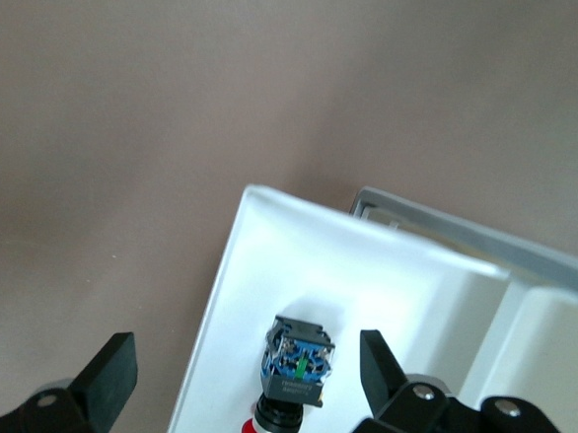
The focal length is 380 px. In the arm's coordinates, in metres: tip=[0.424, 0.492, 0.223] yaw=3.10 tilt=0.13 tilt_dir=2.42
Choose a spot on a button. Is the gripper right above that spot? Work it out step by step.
Button: at (296, 375)
Spot straight below the gripper: (242, 278)
Error right in the image ≈ 0.029 m
Error up in the image ≈ -0.053 m
Image right, in the arm's axes = (cos(yaw), sin(yaw)) = (cos(3.10), sin(3.10)) = (-0.999, 0.042)
Image up, in the arm's axes = (-sin(yaw), cos(yaw)) = (-0.042, -0.999)
Move = error right * image right + error up * image up = 0.029 * (-0.999, 0.042) + (-0.053) * (-0.042, -0.999) = (-0.027, 0.054) m
Target = tip + move = (0.424, 0.492) + (-0.027, 0.054) = (0.397, 0.546) m
Length of the move = sqrt((-0.027)^2 + 0.054^2) = 0.060 m
Lined up (within 0.02 m)? 0.060 >= 0.02, so no
